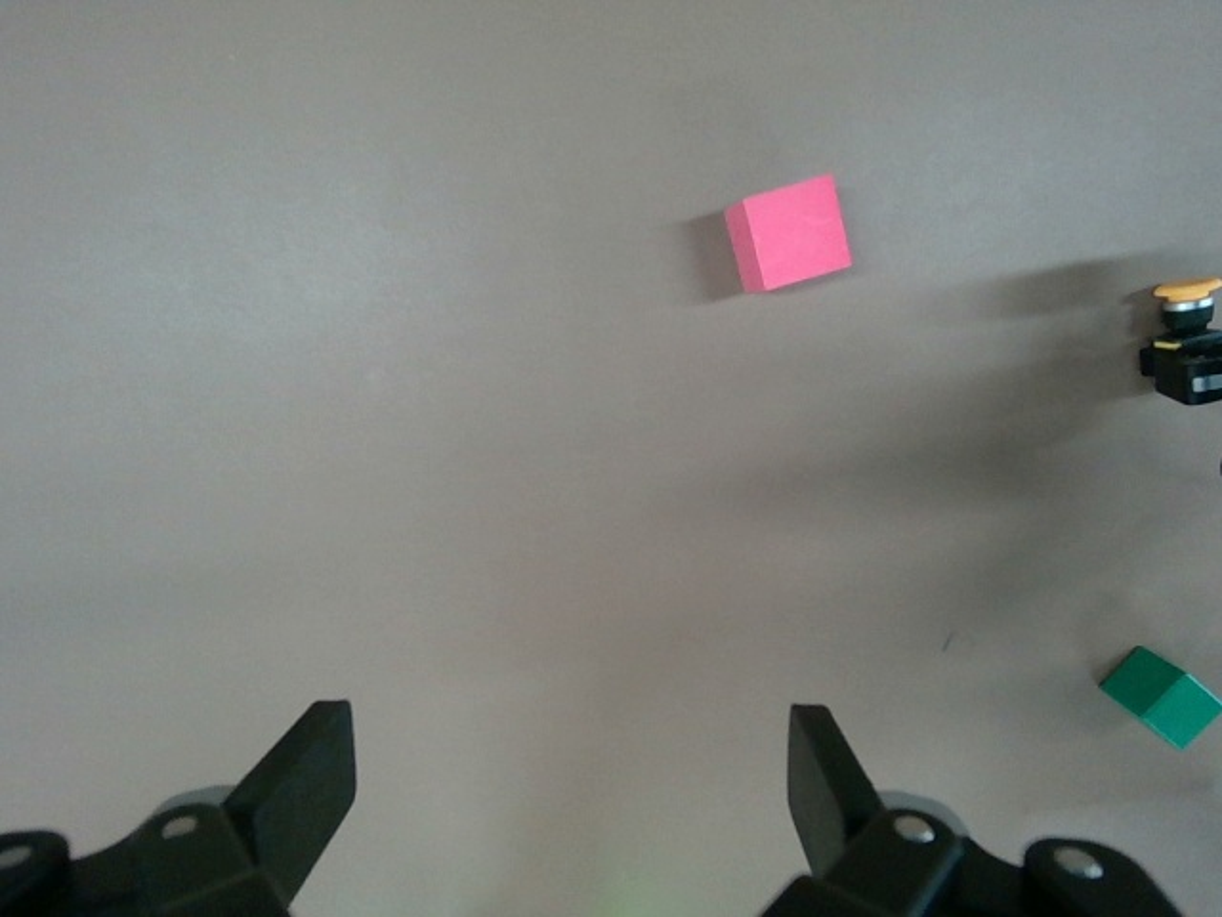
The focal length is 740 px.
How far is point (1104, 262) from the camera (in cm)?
54.5
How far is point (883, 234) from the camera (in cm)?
53.1
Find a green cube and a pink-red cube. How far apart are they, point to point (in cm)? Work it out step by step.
Green cube: pixel (1159, 694), depth ≈ 57.9 cm
Pink-red cube: pixel (789, 235), depth ≈ 47.0 cm
Difference in the image plane ≈ 45.6 cm
Depth difference = 57.9 − 47.0 = 10.9 cm
Distance = √(difference in the image plane² + depth difference²) = √(45.6² + 10.9²) = 46.9 cm
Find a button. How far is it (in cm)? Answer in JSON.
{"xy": [1188, 295], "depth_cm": 52.4}
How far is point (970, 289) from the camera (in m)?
0.544
